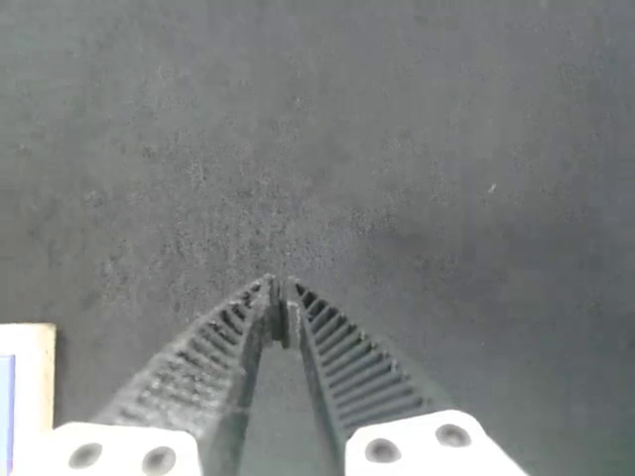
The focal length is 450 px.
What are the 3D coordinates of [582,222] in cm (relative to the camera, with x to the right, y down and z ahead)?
(10.9, -0.3, 18.2)

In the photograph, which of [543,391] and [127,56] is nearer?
[543,391]

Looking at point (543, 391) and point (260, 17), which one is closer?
point (543, 391)

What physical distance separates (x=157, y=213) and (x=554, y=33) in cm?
18.4

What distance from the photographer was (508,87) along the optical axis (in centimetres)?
19.0

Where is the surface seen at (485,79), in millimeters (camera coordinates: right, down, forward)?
(73, -64, 190)

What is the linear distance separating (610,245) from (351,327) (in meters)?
0.133

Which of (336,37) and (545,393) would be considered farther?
(336,37)

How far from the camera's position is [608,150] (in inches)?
7.26

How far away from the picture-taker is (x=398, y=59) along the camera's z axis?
0.634ft

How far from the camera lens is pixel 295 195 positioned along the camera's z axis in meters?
0.188

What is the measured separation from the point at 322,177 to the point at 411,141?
0.040 metres

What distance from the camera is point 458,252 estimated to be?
0.183 meters

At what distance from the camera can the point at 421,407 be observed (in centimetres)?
8.6

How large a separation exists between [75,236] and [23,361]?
5.3 centimetres

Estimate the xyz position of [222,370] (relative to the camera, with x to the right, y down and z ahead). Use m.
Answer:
(-0.018, 0.029, 0.093)

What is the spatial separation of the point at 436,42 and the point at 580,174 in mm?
81

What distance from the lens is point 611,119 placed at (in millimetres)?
186

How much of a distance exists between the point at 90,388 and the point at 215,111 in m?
0.125

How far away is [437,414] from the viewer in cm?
8.1

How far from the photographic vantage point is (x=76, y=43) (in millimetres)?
201
